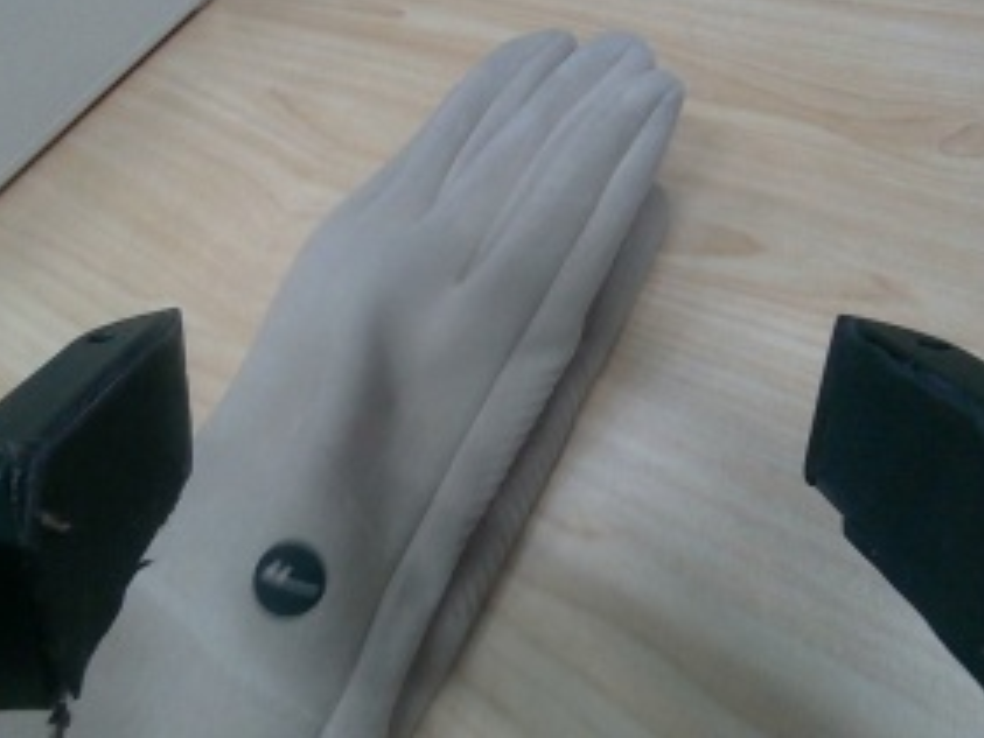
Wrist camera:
In the real world, how wide is the small round black button, in cm?

Around 1.5 centimetres across.

Depth of the small round black button from the viewer, in cm?

16.2 centimetres.

